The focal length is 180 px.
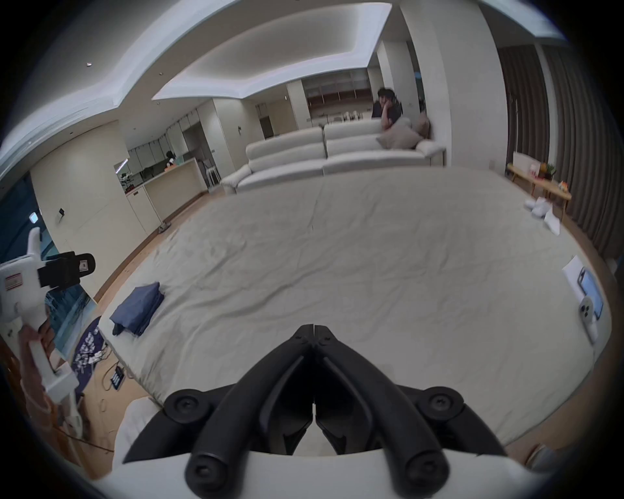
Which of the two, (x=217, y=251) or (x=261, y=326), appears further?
(x=217, y=251)

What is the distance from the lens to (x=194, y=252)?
627mm

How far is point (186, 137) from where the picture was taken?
13.074 ft

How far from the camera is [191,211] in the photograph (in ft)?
10.258

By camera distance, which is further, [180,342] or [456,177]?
[456,177]

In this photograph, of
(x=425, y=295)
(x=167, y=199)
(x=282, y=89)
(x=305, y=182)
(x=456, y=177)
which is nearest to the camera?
(x=425, y=295)

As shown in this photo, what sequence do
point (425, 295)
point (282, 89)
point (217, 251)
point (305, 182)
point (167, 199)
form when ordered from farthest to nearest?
point (282, 89) > point (167, 199) > point (305, 182) > point (217, 251) > point (425, 295)

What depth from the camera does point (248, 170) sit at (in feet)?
7.958

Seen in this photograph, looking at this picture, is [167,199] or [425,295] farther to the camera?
[167,199]

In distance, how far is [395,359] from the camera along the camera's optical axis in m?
0.229

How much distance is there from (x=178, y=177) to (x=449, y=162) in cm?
471.1

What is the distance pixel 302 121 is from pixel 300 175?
13.897 feet

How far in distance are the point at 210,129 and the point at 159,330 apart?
537.0 centimetres

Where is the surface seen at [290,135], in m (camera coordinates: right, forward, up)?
(-0.296, 2.228, 1.567)

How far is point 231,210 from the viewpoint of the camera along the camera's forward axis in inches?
35.58

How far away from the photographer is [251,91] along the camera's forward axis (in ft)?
13.418

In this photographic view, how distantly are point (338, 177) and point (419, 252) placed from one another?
67.2cm

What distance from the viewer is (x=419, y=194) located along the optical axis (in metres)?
0.593

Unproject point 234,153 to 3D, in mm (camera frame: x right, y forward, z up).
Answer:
(-2159, 4404, 2686)

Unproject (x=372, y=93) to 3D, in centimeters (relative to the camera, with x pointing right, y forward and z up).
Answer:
(176.0, 391.5, 452.7)

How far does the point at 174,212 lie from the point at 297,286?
4.127 metres

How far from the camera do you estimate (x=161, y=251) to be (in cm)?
75.0

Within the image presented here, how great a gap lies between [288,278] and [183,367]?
0.309 m
